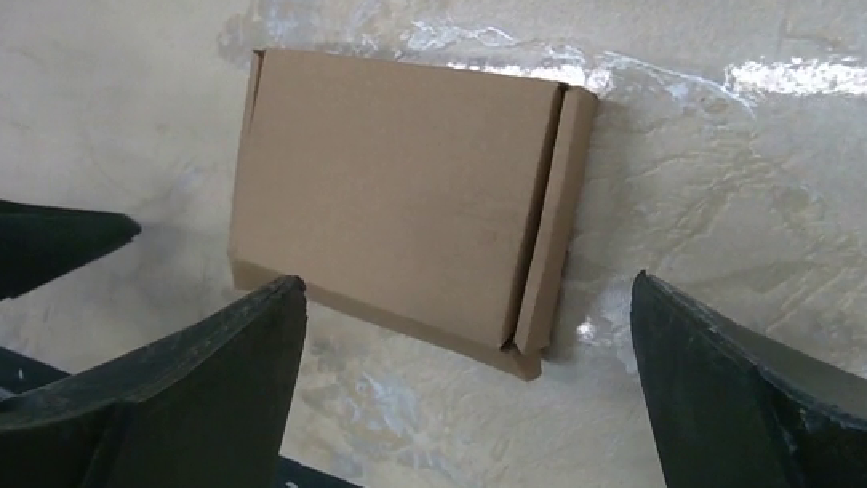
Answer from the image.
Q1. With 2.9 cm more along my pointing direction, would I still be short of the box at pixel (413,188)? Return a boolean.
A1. true

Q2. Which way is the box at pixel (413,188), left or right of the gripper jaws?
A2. I'd say left.

